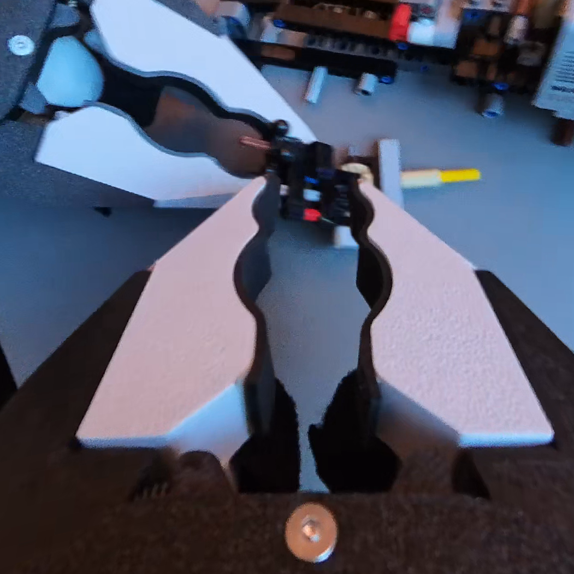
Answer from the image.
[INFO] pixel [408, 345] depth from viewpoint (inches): 3.1
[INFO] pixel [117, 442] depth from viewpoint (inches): 2.7
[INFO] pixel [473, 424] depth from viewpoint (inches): 2.6
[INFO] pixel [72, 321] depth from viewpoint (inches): 9.2
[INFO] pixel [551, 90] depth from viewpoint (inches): 5.1
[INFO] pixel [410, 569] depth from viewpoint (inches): 2.0
